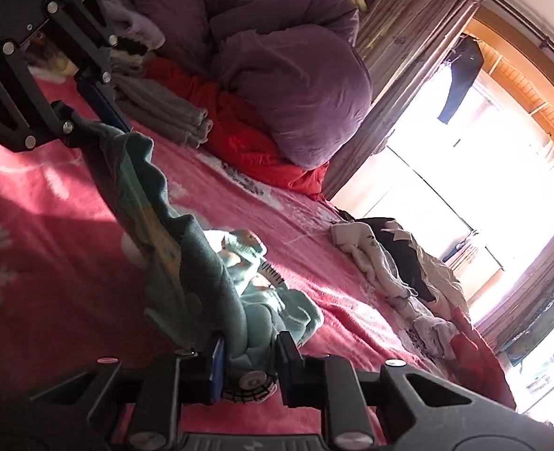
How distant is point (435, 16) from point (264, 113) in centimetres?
203.9

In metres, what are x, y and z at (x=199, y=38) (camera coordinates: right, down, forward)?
(-0.212, -0.548, 0.901)

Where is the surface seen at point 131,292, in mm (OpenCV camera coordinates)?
(-140, 63, 312)

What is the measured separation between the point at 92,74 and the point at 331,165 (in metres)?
2.389

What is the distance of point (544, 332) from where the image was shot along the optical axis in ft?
5.374

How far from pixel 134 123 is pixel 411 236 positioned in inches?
39.21

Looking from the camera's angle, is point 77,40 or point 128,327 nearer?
point 77,40

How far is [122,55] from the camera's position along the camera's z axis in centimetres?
65.1

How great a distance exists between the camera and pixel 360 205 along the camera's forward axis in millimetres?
3680

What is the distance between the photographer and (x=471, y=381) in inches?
29.45

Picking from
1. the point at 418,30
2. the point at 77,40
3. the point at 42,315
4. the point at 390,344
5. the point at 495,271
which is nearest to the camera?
the point at 77,40

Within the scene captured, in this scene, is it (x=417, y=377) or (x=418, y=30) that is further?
(x=418, y=30)

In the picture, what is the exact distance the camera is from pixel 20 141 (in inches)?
5.64

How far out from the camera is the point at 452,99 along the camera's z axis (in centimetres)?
270.4

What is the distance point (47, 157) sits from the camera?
0.373 metres

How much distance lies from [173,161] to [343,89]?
1.656 feet

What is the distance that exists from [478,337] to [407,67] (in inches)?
76.97

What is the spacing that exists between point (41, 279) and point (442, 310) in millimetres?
1228

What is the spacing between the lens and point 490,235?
127.47 inches

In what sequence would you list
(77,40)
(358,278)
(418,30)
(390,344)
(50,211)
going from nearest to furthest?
1. (77,40)
2. (50,211)
3. (390,344)
4. (358,278)
5. (418,30)

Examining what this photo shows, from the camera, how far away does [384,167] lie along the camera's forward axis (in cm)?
359.2

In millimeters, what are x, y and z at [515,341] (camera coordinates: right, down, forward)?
(1589, 710, 1824)

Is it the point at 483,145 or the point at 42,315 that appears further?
the point at 483,145
